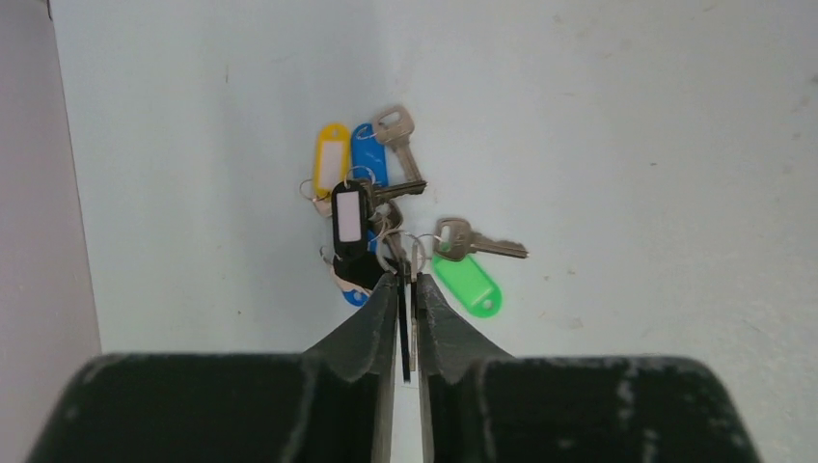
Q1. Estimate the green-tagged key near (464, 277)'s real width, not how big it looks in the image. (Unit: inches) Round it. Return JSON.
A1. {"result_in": 1}

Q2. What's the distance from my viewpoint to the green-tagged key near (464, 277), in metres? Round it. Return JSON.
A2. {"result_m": 0.24}

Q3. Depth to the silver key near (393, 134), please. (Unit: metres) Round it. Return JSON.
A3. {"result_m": 0.25}

